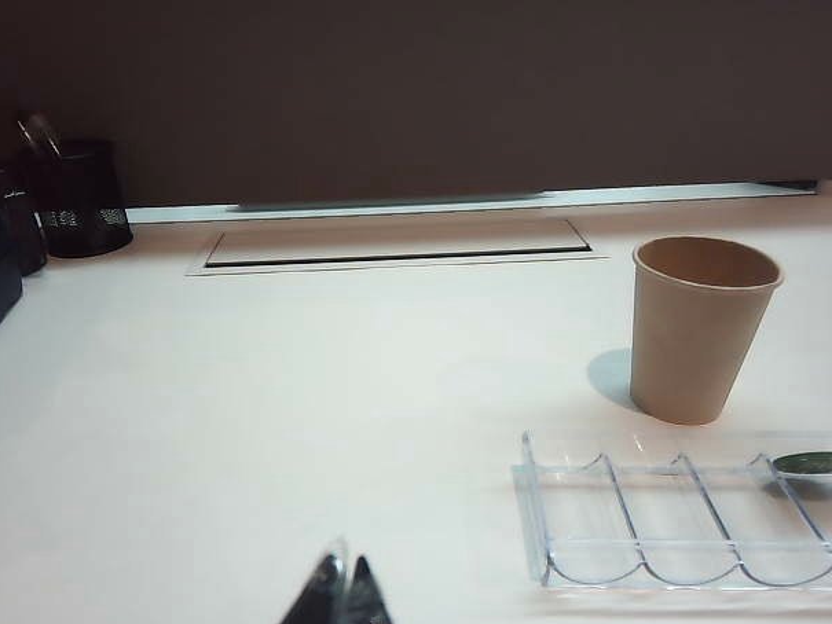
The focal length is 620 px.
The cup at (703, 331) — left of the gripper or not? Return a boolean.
false
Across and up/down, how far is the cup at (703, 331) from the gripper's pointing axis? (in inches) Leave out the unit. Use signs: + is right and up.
(6.6, -3.3)
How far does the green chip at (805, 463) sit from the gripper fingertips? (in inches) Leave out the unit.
12.0
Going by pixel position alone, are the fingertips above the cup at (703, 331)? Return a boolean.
false
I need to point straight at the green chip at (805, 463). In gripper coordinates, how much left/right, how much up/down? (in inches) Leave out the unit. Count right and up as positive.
(8.2, -5.1)
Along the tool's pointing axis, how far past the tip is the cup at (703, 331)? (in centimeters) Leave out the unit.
23.0
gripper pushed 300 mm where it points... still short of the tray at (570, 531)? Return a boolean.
false
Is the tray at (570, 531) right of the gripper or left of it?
right
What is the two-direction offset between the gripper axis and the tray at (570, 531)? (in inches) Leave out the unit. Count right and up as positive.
(3.4, -5.8)
